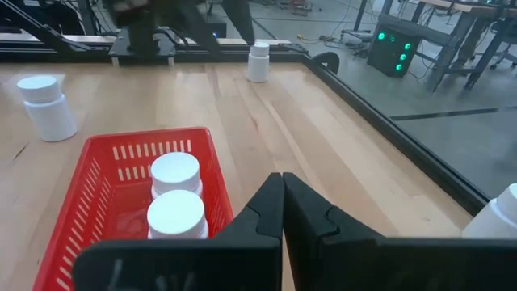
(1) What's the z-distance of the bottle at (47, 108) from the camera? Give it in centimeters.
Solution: It's 29.3 centimeters away.
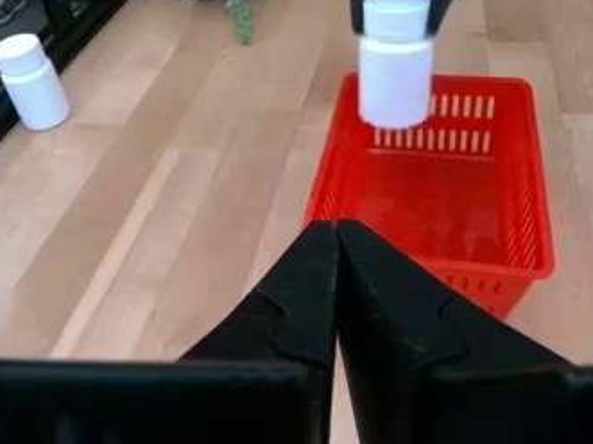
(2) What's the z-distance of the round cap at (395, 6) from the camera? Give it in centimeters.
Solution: It's 31.5 centimeters away.
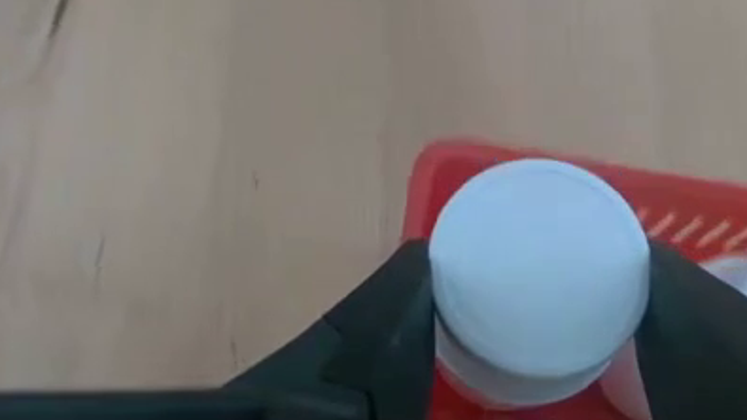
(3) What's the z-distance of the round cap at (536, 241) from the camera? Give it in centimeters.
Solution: It's 9.6 centimeters away.
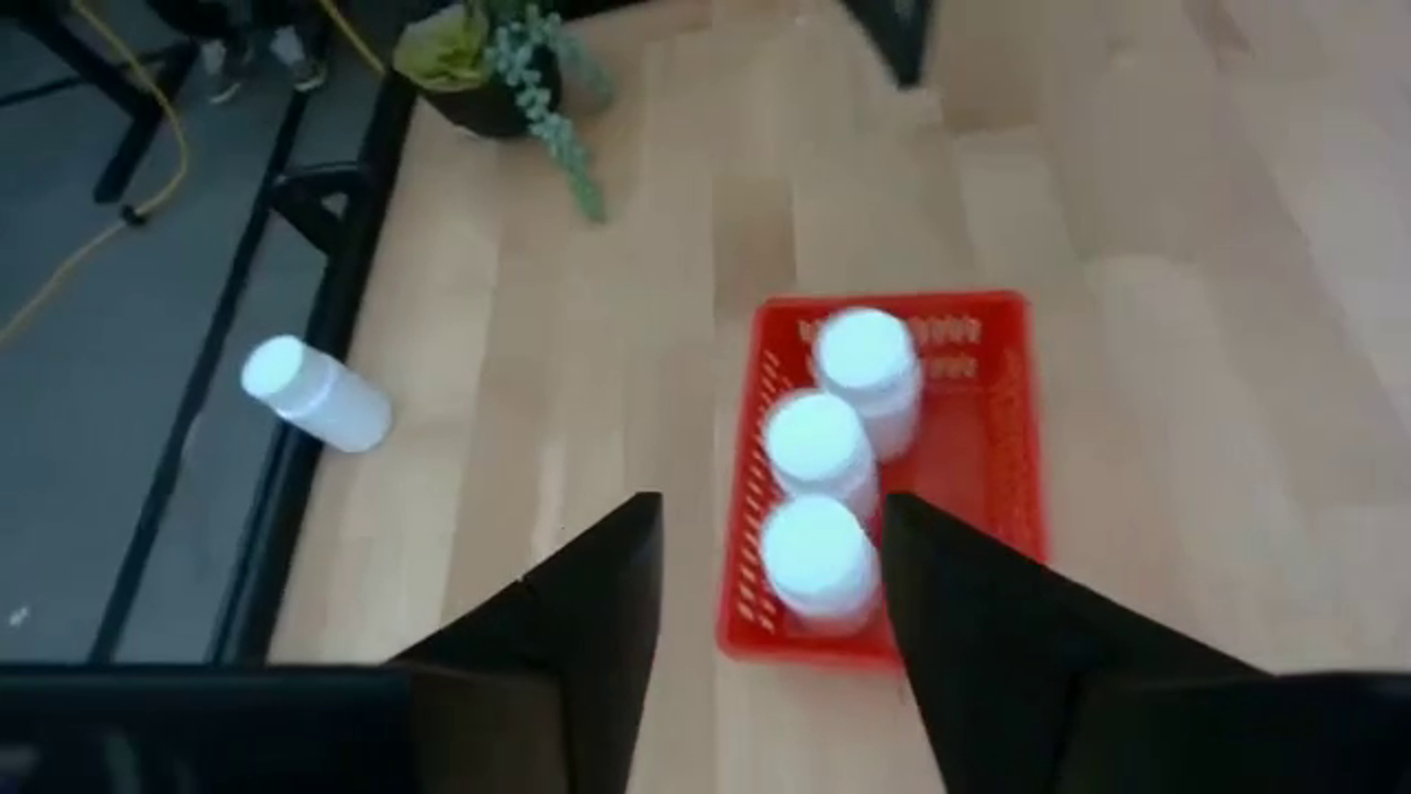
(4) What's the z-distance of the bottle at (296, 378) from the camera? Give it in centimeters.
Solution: It's 36.5 centimeters away.
